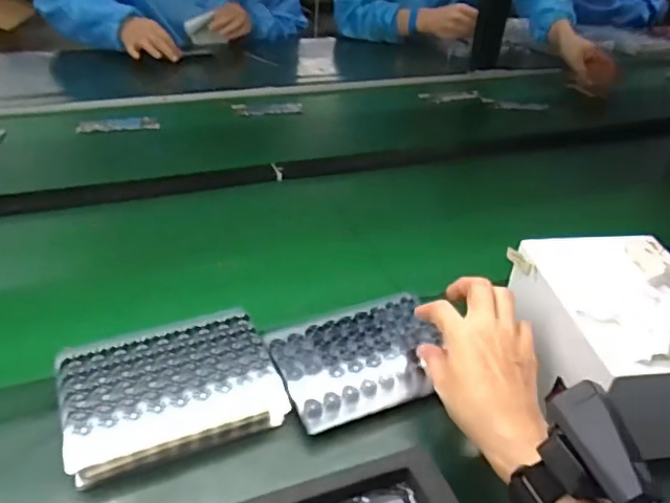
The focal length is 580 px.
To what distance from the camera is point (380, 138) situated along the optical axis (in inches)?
48.47

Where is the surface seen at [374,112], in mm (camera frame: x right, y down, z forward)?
(82, -290, 1222)

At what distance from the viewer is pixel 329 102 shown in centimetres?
117.7

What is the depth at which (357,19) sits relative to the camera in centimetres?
140.2

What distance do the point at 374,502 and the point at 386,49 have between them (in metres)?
1.227

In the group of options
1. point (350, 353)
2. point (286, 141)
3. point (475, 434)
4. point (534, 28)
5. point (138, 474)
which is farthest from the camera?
point (534, 28)

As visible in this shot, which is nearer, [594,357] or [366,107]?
[594,357]

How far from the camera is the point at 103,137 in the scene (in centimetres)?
93.3

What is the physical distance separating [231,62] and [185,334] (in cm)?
105.9

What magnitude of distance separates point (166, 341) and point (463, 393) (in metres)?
0.235

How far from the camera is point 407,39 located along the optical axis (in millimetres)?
1405

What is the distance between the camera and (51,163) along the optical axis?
3.007 feet

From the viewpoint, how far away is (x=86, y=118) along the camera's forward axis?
3.024 feet

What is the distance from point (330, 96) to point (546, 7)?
0.520 m

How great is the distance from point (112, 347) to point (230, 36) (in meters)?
1.041

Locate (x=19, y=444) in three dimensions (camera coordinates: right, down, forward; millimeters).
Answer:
(-230, 141, 425)

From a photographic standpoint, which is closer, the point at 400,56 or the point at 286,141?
the point at 286,141

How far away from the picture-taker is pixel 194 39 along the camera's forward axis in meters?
1.349

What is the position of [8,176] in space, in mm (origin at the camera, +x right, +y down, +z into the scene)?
(-503, -115, 901)

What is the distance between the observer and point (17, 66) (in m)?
1.309

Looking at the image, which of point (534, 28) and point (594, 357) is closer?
point (594, 357)

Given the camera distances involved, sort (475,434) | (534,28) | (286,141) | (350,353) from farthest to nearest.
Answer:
(534,28), (286,141), (350,353), (475,434)

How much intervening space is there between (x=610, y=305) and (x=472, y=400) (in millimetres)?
132
